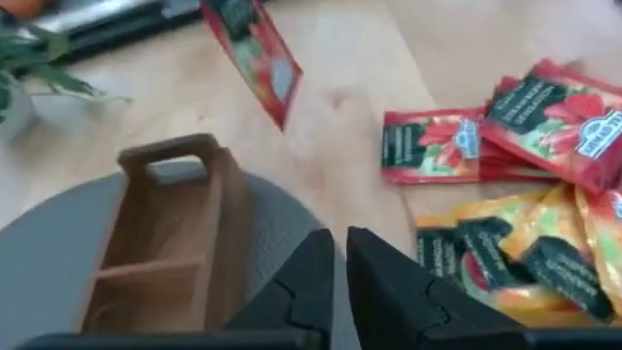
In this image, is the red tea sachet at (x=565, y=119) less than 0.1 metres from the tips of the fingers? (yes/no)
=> no
